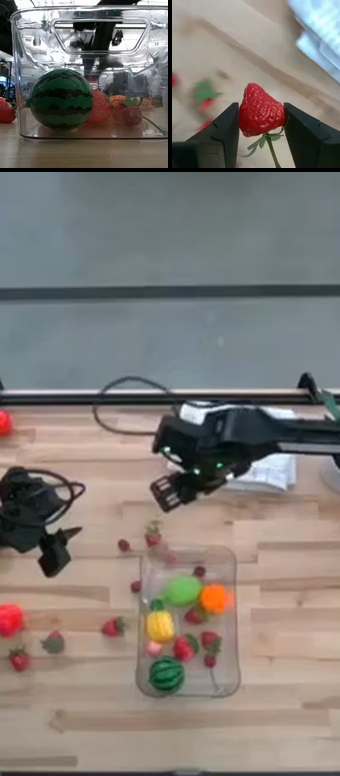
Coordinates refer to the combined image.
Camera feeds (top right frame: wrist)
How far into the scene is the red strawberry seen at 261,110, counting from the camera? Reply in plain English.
9cm or so.

